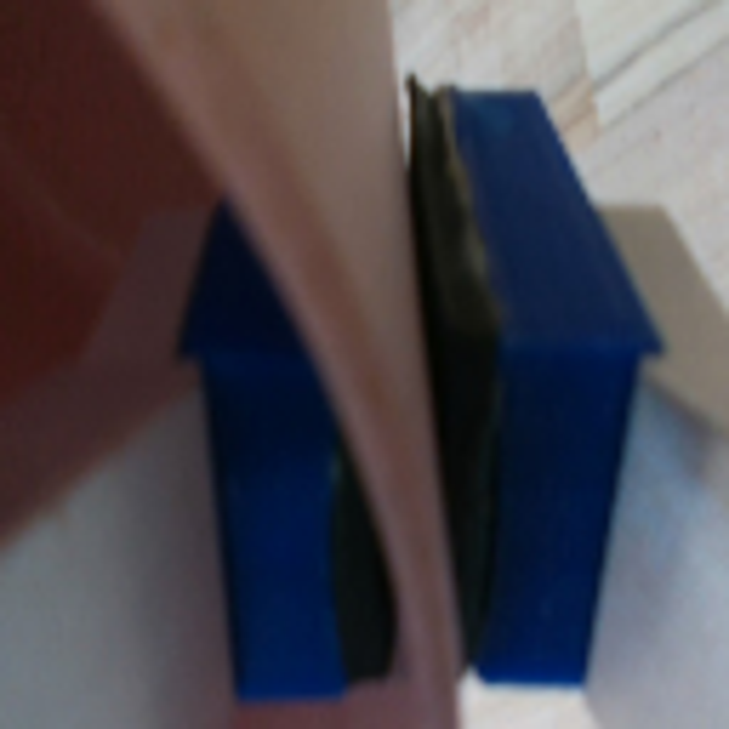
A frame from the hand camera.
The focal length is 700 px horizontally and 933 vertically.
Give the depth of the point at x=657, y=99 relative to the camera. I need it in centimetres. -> Estimated at 30.3 cm.
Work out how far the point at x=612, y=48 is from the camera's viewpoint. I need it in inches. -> 11.7 in or so.
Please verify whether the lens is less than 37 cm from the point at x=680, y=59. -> Yes.
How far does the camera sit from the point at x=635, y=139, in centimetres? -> 30.9 cm or so.
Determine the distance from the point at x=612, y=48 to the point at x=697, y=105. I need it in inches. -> 1.7 in
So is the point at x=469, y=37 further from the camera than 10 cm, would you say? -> Yes.
